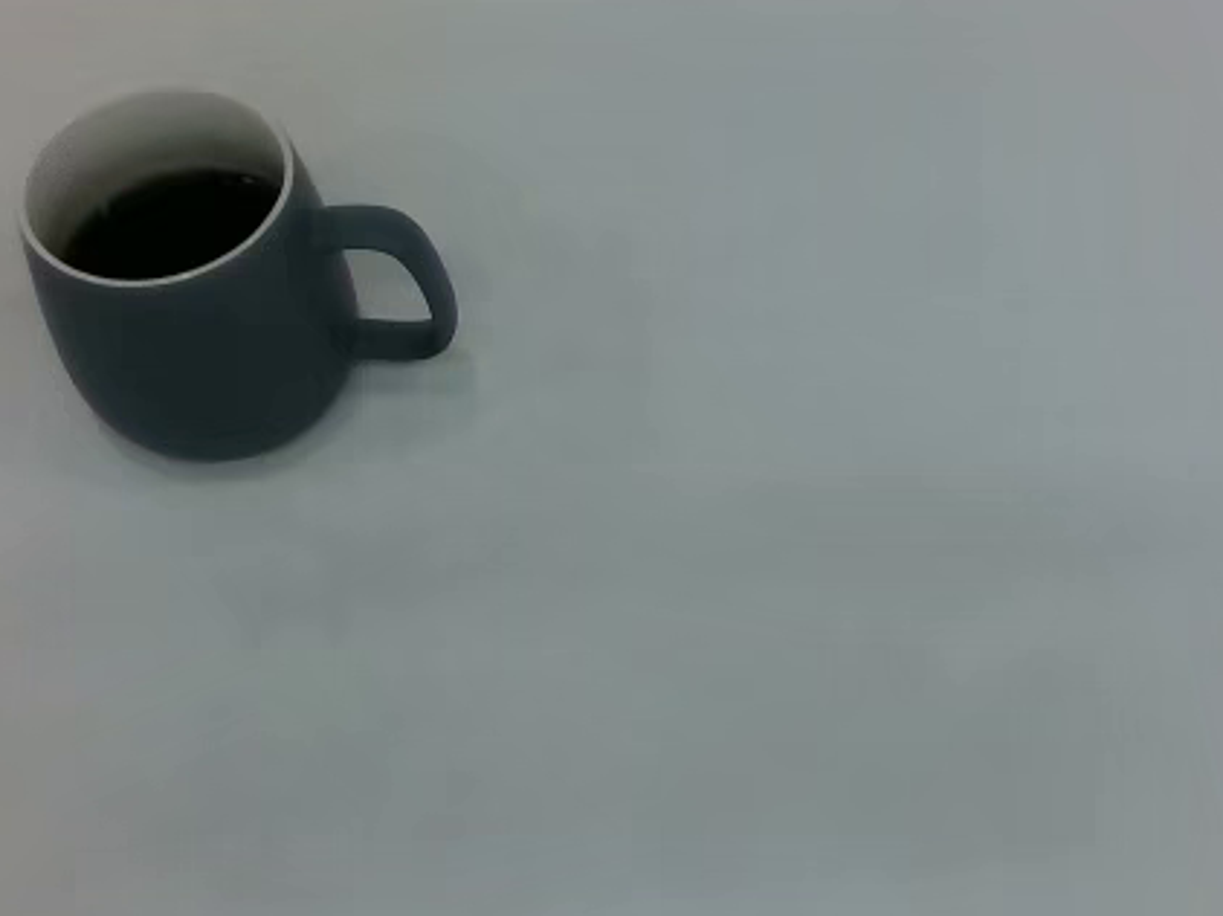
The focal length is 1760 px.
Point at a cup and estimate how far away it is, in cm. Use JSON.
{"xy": [215, 357], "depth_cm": 53.8}
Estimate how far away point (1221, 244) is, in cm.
62.8
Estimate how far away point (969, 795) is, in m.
0.52
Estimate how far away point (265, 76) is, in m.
0.67
